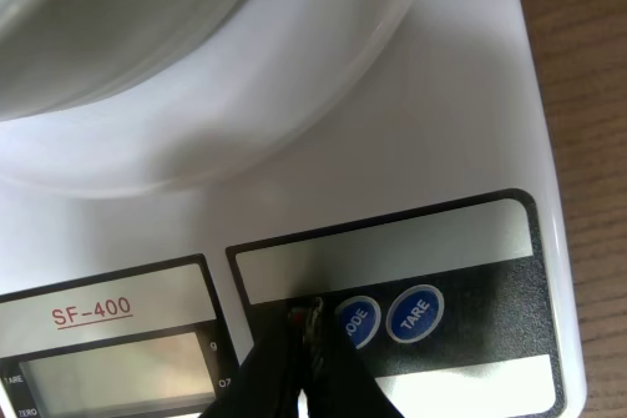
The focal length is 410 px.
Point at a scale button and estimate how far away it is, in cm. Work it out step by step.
Position in the image: (416, 310)
Opposite edges: (392, 337), (438, 290)
Apparent size = √((438 − 392)² + (337 − 290)²) = 66 px
Physical size ≈ 1.5 cm
Distance from the camera = focal length × physical size ÷ apparent size = 410 × 1.5 ÷ 66 = 9.3 cm
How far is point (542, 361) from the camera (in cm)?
9.0
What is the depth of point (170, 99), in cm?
8.5
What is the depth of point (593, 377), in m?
0.10
